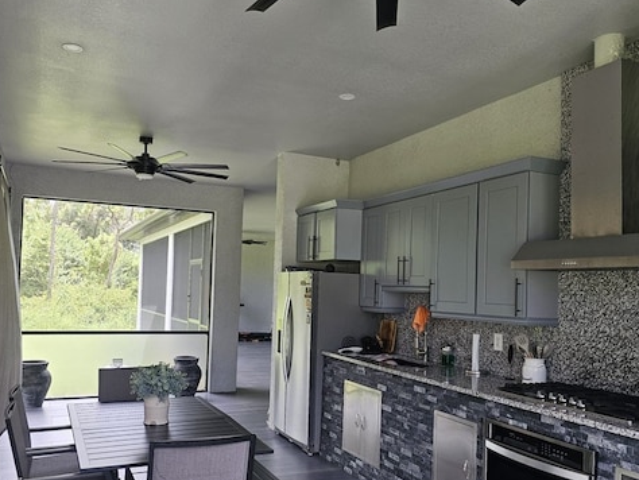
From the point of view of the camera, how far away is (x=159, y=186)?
26.0 feet

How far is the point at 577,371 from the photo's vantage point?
3.64 metres

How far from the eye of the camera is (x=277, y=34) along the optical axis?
3466 millimetres

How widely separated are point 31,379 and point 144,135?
3.46 metres

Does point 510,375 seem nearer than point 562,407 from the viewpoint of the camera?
No

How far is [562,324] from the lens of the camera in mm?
3767

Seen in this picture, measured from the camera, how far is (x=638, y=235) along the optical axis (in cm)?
302

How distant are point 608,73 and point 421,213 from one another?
71.4 inches

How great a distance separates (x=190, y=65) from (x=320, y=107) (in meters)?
1.26

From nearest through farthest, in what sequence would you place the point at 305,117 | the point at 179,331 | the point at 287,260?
the point at 305,117 < the point at 287,260 < the point at 179,331

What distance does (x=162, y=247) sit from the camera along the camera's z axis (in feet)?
27.7

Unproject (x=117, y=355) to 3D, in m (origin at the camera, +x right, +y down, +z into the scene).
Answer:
(-2.84, 1.62, 7.74)

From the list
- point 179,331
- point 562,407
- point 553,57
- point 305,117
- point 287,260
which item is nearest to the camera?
point 562,407

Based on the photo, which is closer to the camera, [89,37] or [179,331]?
[89,37]

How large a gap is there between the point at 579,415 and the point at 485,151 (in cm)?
243

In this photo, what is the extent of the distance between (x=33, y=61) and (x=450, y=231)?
329cm

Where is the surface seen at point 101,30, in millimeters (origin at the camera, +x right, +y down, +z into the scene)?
(-1322, -1269, 3403)

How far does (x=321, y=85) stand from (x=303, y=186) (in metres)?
2.27

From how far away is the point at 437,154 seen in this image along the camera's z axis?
5.25 meters

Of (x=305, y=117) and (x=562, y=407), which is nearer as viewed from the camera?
(x=562, y=407)

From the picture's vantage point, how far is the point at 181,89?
443 centimetres

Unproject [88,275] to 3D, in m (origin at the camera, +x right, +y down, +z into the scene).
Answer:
(-3.21, 0.50, 7.64)

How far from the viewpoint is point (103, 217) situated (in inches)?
305
